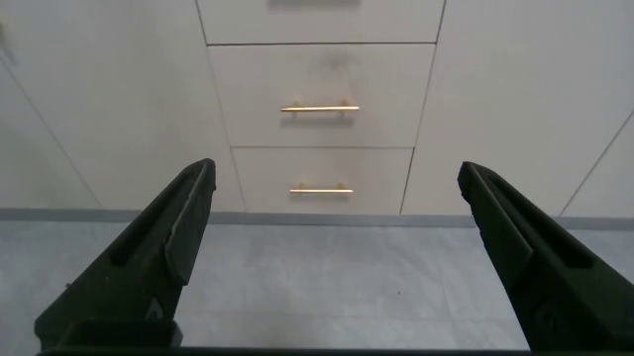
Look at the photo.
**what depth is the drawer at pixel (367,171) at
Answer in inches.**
28.1 in

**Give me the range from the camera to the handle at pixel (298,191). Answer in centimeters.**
74.4 cm

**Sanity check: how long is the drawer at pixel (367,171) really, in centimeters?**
38.6 cm

